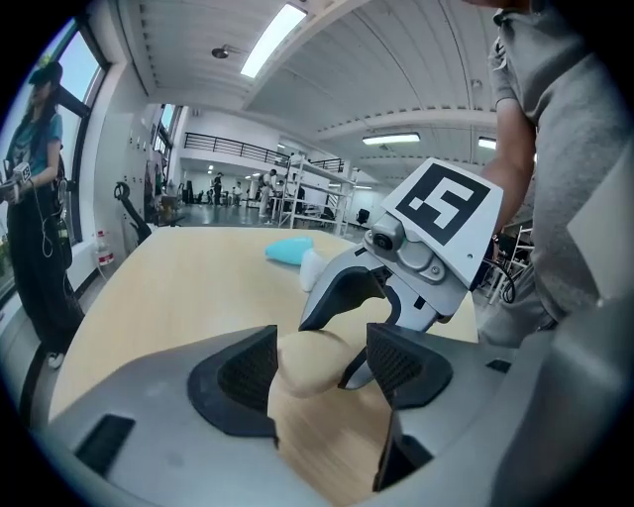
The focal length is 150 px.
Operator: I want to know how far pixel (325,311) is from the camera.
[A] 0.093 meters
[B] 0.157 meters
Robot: B
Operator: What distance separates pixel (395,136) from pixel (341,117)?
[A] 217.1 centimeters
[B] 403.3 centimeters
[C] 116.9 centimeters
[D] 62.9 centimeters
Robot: C
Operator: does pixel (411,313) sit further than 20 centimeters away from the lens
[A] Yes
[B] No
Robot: B
